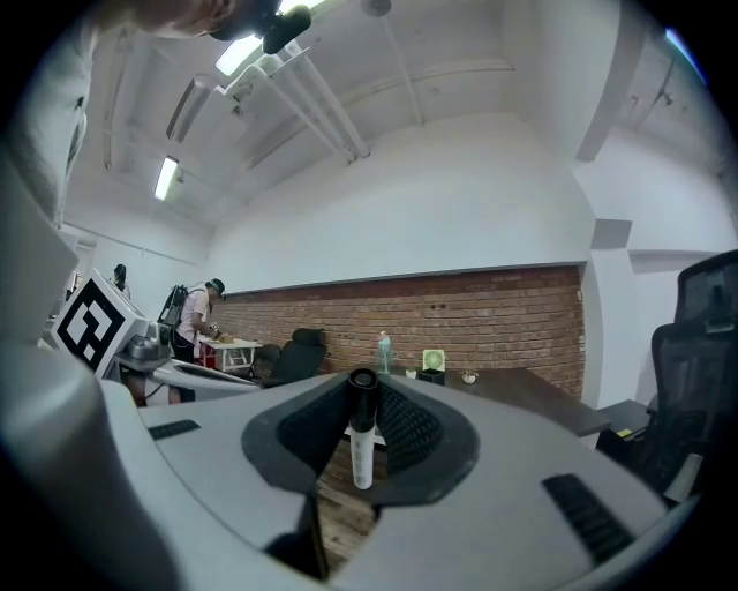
Determine the additional camera distance of the spot at pixel (231, 167) over the spot at pixel (390, 242). Measure in centimeters.
67 centimetres
Identify whichever of the spot at pixel (255, 285) and the spot at pixel (441, 312) lies farther from the camera.
the spot at pixel (255, 285)
distance from camera to the spot at pixel (421, 151)? Measure in centimeters.
135 centimetres
How far back from the lens is the spot at pixel (481, 147)? Measure in centimeters.
111 centimetres
What is the distance between the spot at pixel (441, 312) and the spot at pixel (255, 285), measured point to point? Measure in centimeters.
216 centimetres
depth of the spot at pixel (456, 212)
Measure in centimeters.
113 centimetres
